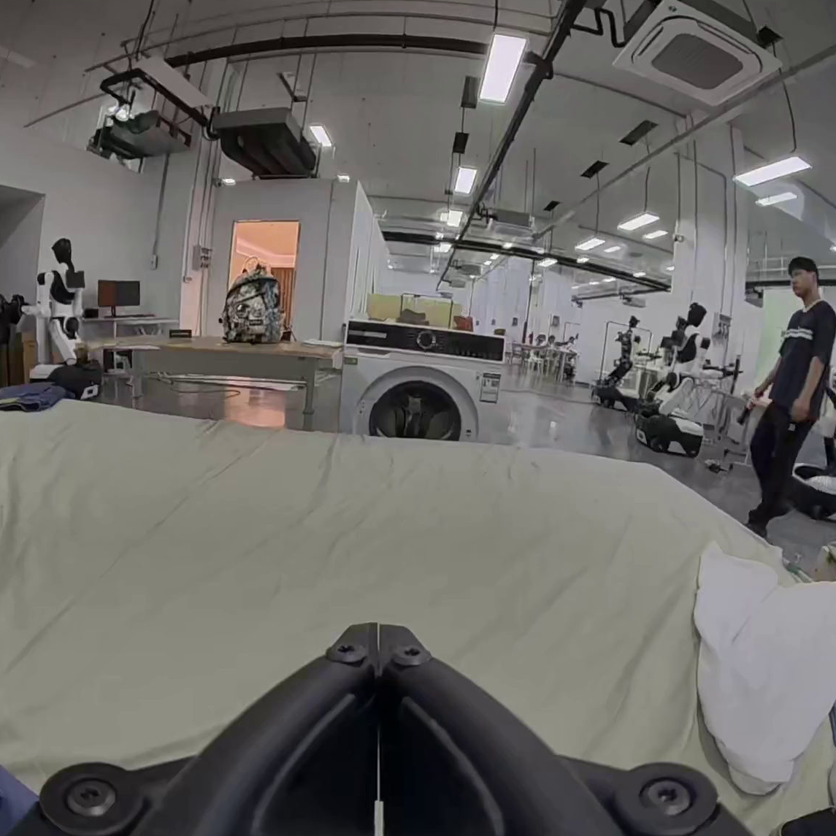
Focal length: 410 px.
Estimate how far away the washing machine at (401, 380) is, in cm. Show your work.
Real span ≈ 57.8 cm
Endpoints: (342, 376), (499, 388)
Span in the image = √((499 − 342)² + (388 − 376)²) = 157 px
Distance = focal length × real span / span in the image = 410 × 57.8 / 157 = 150.9 cm
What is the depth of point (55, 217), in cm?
356.2
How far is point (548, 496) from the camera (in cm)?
71.1
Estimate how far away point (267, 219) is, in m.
5.885
